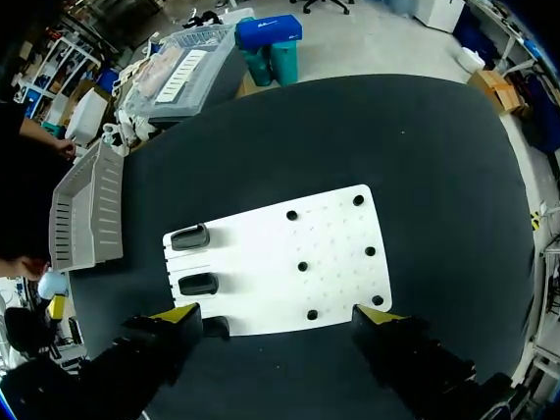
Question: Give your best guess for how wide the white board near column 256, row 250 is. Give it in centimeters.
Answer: The white board near column 256, row 250: about 15.7 centimeters.

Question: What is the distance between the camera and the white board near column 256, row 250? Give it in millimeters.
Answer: Maybe 252 millimeters.

